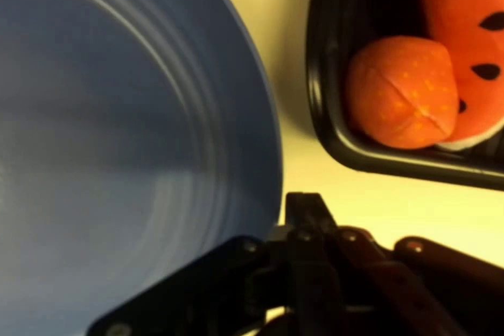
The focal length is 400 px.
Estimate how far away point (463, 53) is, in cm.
17.8
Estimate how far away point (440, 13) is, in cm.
17.3
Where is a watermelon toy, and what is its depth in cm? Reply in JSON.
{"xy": [490, 44], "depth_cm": 17.1}
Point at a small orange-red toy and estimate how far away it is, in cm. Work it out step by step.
Pixel: (399, 93)
Opposite edges: (344, 92), (458, 92)
Apparent size = 458 - 344 = 114 px
Physical size ≈ 4.8 cm
Depth = focal length · physical size / apparent size = 400 · 4.8 / 114 = 16.8 cm
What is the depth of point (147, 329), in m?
0.087
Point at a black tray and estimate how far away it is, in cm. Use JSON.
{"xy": [448, 172], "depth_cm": 20.6}
